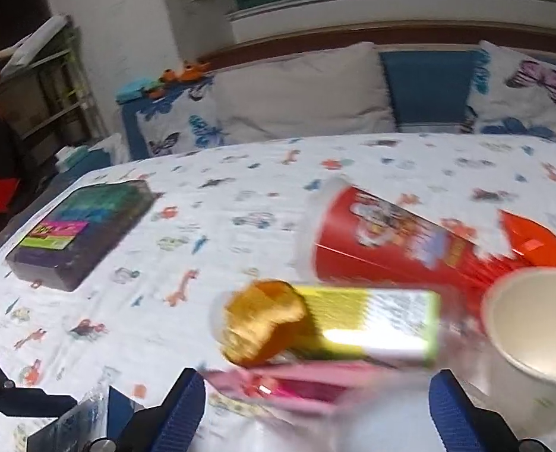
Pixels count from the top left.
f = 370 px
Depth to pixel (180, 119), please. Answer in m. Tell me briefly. Pixel (180, 119) is at a depth of 1.400 meters.
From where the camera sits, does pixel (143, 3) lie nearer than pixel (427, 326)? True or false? False
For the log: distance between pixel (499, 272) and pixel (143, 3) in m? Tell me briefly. The straight-line distance between pixel (499, 272) and pixel (143, 3) is 1.826 meters.
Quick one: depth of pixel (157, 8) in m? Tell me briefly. The range from the camera to pixel (157, 8) is 1.422 meters.
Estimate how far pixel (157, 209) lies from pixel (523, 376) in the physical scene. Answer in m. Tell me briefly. As the crow flies, pixel (523, 376) to pixel (157, 209) is 0.507 meters.
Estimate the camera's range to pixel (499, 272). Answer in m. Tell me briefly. In camera coordinates, pixel (499, 272) has a depth of 0.183 meters.
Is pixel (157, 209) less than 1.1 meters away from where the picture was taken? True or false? True
